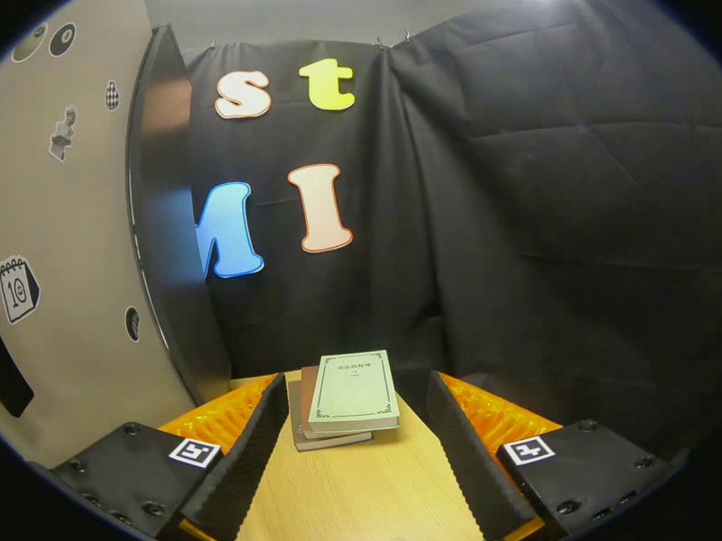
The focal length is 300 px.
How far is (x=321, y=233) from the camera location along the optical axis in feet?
2.696

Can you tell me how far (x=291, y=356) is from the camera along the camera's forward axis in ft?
2.730

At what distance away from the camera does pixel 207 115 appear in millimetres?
669

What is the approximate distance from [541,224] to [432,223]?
0.309 m

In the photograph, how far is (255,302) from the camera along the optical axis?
2.568 ft

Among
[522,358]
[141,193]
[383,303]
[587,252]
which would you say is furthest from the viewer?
[383,303]

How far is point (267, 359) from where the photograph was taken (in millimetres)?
809

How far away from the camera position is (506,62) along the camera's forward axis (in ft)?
1.647

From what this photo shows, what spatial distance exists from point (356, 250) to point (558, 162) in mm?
636

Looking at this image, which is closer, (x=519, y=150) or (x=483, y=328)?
(x=519, y=150)

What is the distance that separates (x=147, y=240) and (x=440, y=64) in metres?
0.957

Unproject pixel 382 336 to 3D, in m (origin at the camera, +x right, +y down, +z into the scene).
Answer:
(0.070, 0.248, 0.913)

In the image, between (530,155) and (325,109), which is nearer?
(530,155)

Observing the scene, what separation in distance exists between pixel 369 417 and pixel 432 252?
0.549m

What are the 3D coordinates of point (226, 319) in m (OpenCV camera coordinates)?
(-0.392, 0.167, 0.755)

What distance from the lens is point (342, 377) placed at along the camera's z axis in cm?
58.3

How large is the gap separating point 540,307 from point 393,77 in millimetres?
964

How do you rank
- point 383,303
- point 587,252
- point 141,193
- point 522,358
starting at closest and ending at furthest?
point 141,193
point 587,252
point 522,358
point 383,303

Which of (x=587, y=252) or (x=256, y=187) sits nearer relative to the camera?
(x=587, y=252)

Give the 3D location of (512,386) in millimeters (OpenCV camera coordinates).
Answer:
(468, 412, 727)

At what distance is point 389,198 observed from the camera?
0.833 meters

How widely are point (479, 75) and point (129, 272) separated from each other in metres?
0.950

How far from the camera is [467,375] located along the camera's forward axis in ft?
2.727
